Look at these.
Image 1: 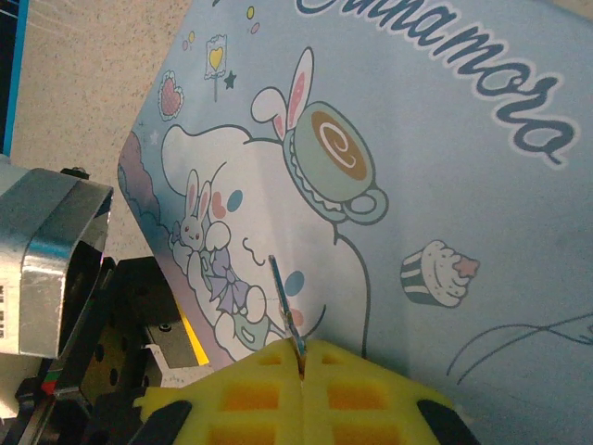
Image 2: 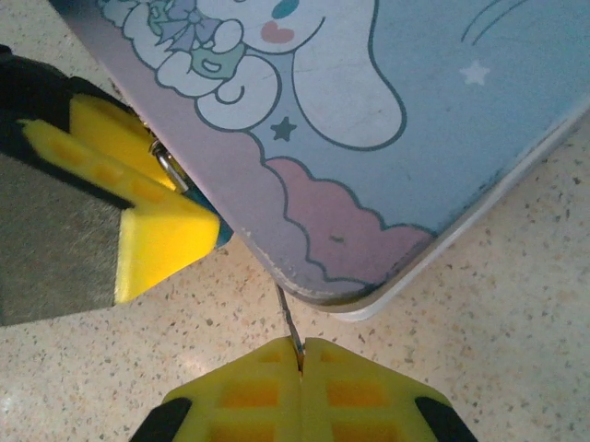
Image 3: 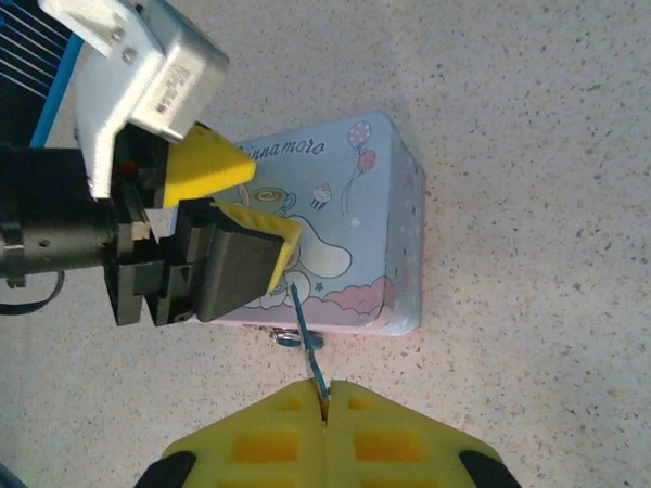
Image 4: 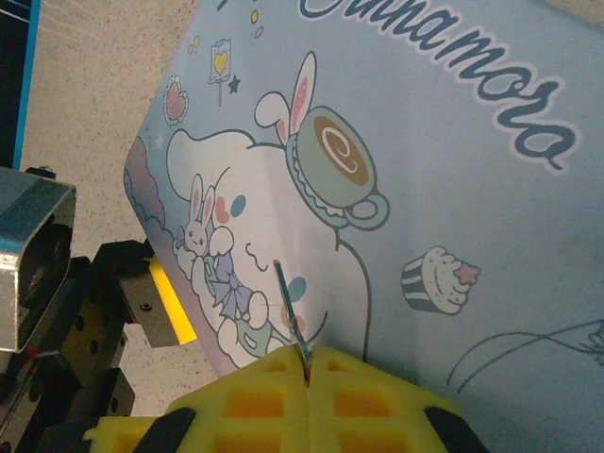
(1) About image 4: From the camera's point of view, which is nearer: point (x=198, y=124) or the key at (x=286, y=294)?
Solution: The key at (x=286, y=294), it seems.
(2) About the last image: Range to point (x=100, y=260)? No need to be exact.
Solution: 172 mm, roughly.
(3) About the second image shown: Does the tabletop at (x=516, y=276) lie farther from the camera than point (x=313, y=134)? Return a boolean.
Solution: True
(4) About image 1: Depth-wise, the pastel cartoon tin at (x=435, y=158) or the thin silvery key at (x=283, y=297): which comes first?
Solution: The pastel cartoon tin is nearer.
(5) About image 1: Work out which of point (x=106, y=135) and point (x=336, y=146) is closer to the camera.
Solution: Point (x=336, y=146), I think.
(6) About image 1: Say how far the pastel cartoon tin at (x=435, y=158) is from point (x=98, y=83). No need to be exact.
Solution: It's about 367 mm.
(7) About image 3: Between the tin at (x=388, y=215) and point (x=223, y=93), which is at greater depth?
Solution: My answer is point (x=223, y=93).
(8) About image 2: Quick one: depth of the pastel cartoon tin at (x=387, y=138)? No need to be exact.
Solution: It's about 77 mm away.
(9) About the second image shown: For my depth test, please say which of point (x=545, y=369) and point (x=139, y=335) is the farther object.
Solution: Point (x=139, y=335) is further away.
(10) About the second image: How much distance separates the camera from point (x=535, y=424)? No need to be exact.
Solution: 130 mm.
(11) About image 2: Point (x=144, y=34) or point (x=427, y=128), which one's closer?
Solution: I'd say point (x=427, y=128).
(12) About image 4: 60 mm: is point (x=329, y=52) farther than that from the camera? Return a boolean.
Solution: True
